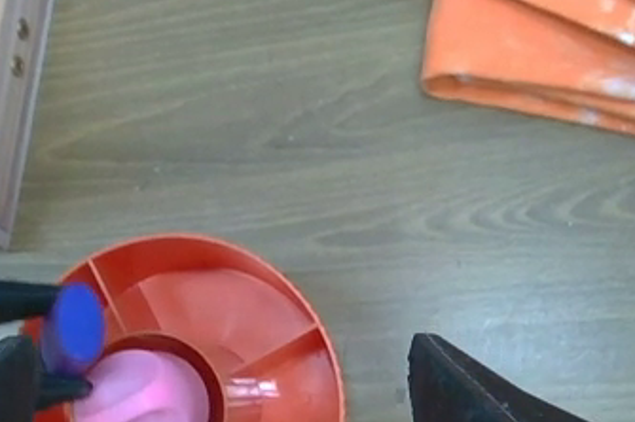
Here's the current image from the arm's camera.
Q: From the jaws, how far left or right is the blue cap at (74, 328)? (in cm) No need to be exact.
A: From here, 5 centimeters to the left.
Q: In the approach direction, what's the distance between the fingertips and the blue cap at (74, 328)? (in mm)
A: 53 millimeters in the pointing direction.
